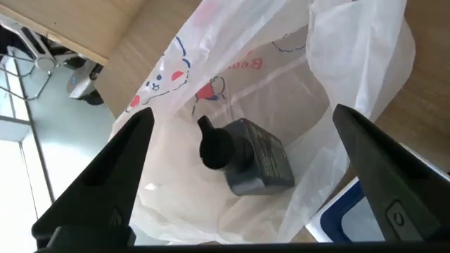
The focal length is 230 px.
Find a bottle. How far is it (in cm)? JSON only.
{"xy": [241, 150], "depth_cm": 17.3}
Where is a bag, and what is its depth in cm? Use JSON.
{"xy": [266, 60], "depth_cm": 30.8}
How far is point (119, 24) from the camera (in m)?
0.52
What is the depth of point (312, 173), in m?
0.22
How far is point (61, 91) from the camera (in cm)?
220.6
